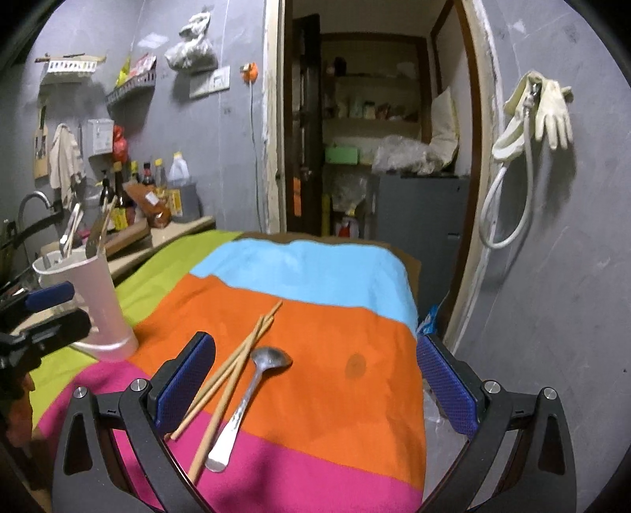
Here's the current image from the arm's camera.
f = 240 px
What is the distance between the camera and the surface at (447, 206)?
99.0 centimetres
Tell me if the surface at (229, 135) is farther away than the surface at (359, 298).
Yes
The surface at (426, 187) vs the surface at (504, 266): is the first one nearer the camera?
No
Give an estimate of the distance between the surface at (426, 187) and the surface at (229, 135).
84.0 centimetres
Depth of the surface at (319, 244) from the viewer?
47.4 centimetres
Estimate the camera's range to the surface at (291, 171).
83.4 centimetres
